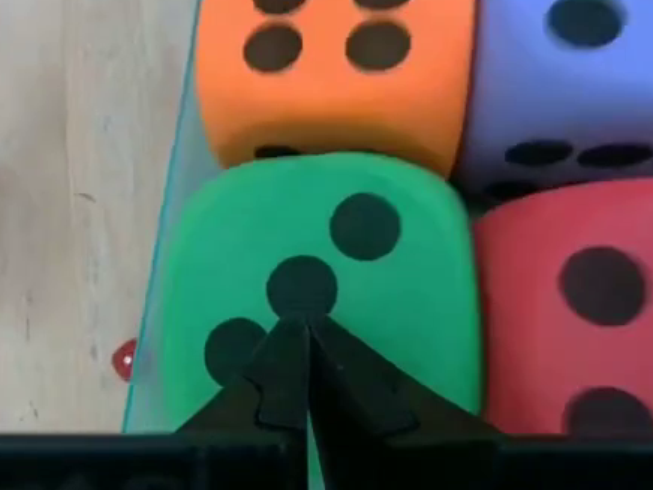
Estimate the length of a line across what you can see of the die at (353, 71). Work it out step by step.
Physical size ≈ 6.9 cm
Endpoints: (194, 65), (468, 76)
Size in the image = √((468 − 194)² + (76 − 65)²) = 274 px
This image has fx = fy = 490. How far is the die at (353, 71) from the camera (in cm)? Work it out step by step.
Distance from the camera = focal length × physical size / size in the image = 490 × 6.9 / 274 = 12.3 cm
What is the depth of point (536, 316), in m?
0.103
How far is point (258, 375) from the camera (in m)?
0.075
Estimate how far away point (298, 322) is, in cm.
9.9
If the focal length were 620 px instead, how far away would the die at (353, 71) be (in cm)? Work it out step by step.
Distance from the camera = focal length × physical size / size in the image = 620 × 6.9 / 274 = 15.6 cm
